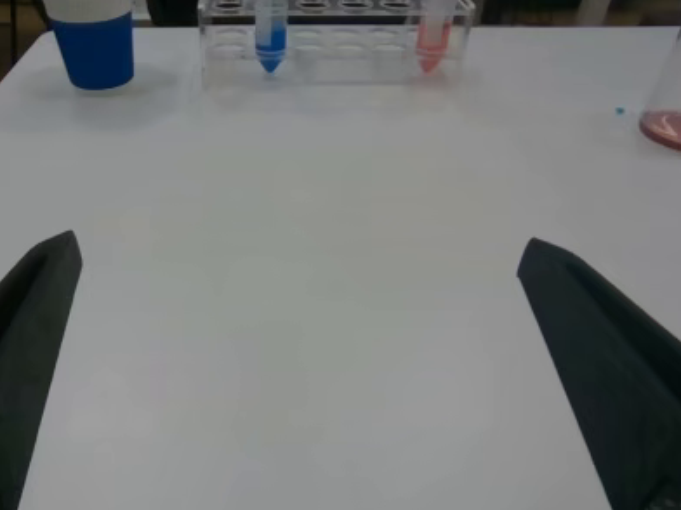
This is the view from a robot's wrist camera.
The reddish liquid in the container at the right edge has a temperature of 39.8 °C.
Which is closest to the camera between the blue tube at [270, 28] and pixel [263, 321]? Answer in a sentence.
Between the blue tube at [270, 28] and pixel [263, 321], the one more in the foreground is pixel [263, 321].

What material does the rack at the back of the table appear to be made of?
Clear plastic

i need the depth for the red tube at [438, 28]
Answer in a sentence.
Looking through the camera, the red tube at [438, 28] is about 0.52 m away.

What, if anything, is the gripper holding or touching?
The gripper is not holding or touching anything.

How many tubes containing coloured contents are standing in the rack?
There are two tubes with coloured contents in the rack.

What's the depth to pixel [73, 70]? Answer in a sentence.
The range from the camera to pixel [73, 70] is 0.47 m.

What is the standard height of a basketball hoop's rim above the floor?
10 feet (about 3.05 metres)

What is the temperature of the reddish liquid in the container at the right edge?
39.8 °C

